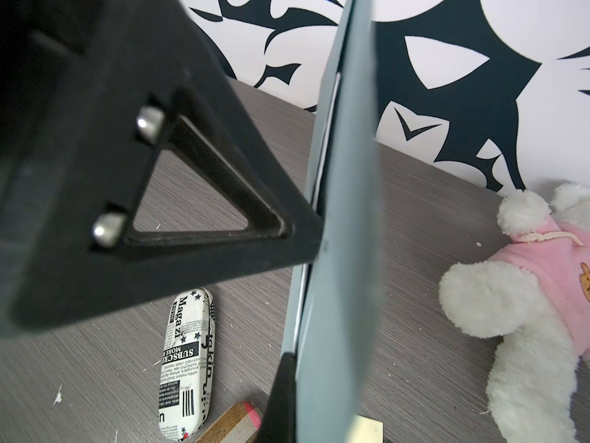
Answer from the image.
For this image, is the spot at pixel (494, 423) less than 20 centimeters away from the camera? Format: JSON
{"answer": false}

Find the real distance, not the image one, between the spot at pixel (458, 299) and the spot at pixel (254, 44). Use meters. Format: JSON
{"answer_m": 0.574}

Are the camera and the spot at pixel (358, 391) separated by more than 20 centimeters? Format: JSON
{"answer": true}

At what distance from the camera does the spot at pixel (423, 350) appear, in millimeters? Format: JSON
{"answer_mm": 314}

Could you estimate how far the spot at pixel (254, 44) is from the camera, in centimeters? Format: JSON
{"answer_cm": 53.4}

